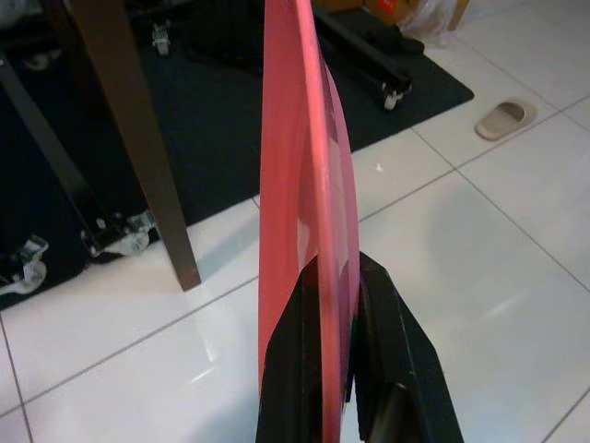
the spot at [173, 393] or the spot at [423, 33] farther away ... spot at [423, 33]
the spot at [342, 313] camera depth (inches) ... 3
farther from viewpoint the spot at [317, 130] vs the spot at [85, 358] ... spot at [85, 358]
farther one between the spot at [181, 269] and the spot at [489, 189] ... spot at [489, 189]
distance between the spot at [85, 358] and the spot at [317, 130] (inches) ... 31
